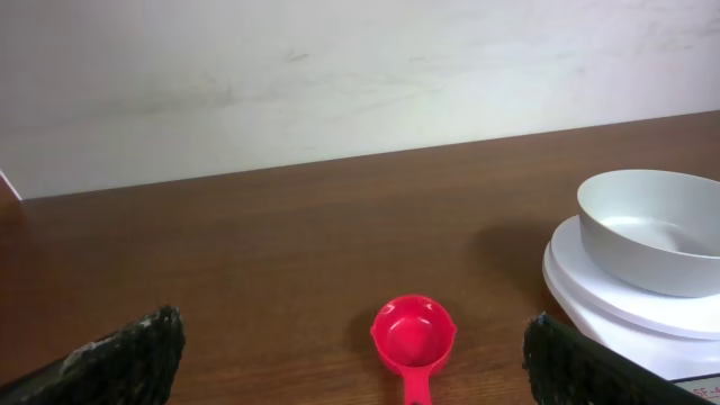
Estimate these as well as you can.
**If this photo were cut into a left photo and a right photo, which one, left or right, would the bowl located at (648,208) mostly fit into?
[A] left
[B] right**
B

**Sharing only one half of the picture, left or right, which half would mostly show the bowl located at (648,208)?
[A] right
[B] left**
A

